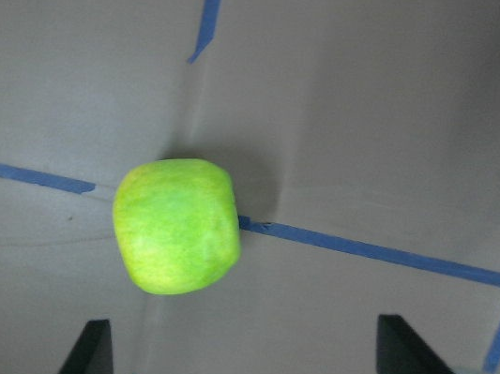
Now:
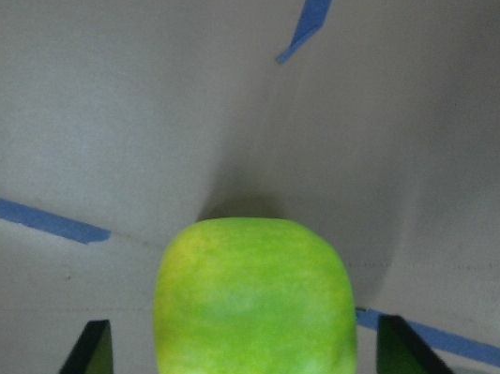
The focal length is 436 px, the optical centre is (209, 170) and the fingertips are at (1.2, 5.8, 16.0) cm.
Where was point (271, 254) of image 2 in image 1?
[178, 171]
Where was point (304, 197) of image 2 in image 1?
[217, 149]
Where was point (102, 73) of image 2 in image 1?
[79, 80]
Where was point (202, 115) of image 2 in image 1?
[146, 102]
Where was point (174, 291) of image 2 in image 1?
[122, 196]
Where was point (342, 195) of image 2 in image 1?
[242, 146]
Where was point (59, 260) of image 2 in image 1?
[63, 206]
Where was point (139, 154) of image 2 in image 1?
[109, 130]
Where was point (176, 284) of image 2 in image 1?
[124, 192]
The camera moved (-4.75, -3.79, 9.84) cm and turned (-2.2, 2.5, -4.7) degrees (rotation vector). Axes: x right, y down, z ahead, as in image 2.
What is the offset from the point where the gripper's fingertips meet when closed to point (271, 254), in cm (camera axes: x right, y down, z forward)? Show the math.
Same point in image 1: (178, 171)
Lens distortion: small
Corrected for the turn = (178, 171) rotated by (2.2, -2.5, 4.7) degrees = (160, 151)
Parallax in x = 160 − 271 = -111 px
Pixels from centre = 160 − 209 = -49 px
Depth = (focal length × move right − pixels from centre × move ahead) ÷ parallax = (436 × (-4.75) − (-49) × 9.84) ÷ (-111) = (-2071 − (-482.16)) ÷ (-111) = -1588.84 ÷ (-111) = 14.3 cm
Right of the camera = (x − centre x) × depth ÷ focal length = (271 − 209) × 14.3 ÷ 436 = 2.0 cm
Down from the camera = (y − centre y) × depth ÷ focal length = (254 − 170) × 14.3 ÷ 436 = 2.8 cm
From the fingertips = (right, down, depth) − fingertips = (2.0, 2.8, 14.3) − (1.2, 5.8, 16.0) = (0.8, -3.0, -1.7) cm
Would closing now pinch that exact spot? no
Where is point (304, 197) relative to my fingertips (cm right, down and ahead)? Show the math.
Same point in image 1: (217, 149)
Lens distortion: small
Corrected for the turn = (217, 149) rotated by (2.2, -2.5, 4.7) degrees = (200, 132)
Parallax in x = 200 − 304 = -104 px
Pixels from centre = 200 − 209 = -9 px
Depth = (focal length × move right − pixels from centre × move ahead) ÷ parallax = (436 × (-4.75) − (-9) × 9.84) ÷ (-104) = (-2071 − (-88.56)) ÷ (-104) = -1982.44 ÷ (-104) = 19.1 cm
Right of the camera = (x − centre x) × depth ÷ focal length = (304 − 209) × 19.1 ÷ 436 = 4.2 cm
Down from the camera = (y − centre y) × depth ÷ focal length = (197 − 170) × 19.1 ÷ 436 = 1.2 cm
From the fingertips = (right, down, depth) − fingertips = (4.2, 1.2, 19.1) − (1.2, 5.8, 16.0) = (3.0, -4.6, 3.1) cm
Would closing now pinch that exact spot? no
